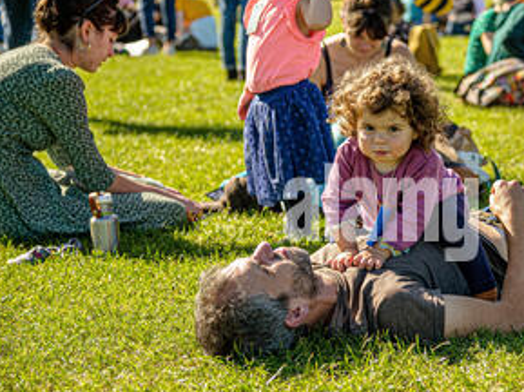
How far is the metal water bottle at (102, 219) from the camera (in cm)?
477.3
